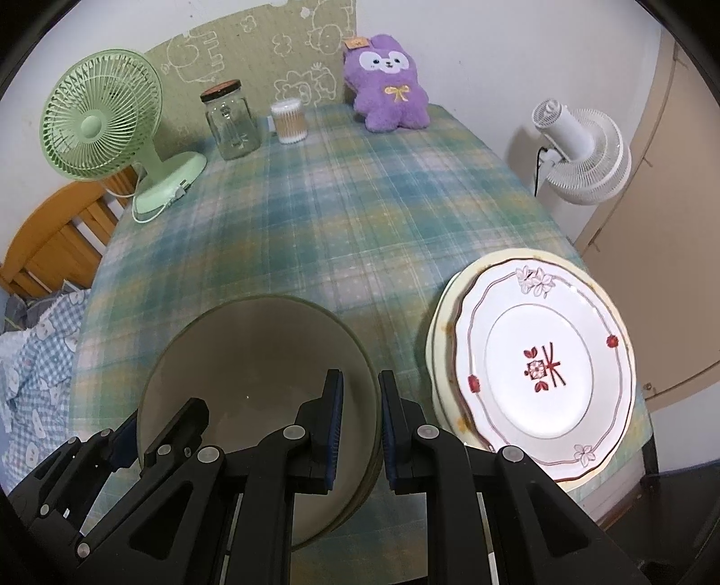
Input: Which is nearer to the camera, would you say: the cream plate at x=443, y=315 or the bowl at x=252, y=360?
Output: The bowl.
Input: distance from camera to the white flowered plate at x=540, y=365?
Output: Around 0.181 m.
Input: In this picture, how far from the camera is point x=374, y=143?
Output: Around 0.388 m.
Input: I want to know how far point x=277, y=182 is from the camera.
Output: Around 0.353 m.
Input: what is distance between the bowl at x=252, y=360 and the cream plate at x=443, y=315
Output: Around 0.131 m.
